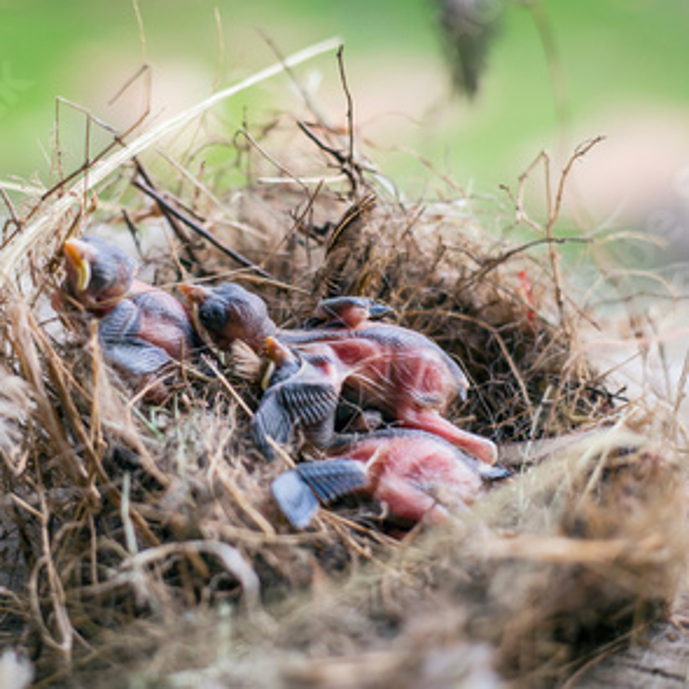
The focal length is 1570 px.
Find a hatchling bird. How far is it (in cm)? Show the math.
Position in the image: (356, 358)
Opposite edges: (183, 286), (496, 447)
Span in pixels = sqrt((496 - 183)^2 + (447 - 286)^2) = 352 px
True span ≈ 5.0 cm
Depth = focal length * true span / span in pixels = 1570 * 5.0 / 352 = 22.3 cm
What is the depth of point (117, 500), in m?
0.204
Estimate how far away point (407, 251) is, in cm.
25.2
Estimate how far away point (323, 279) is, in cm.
24.8
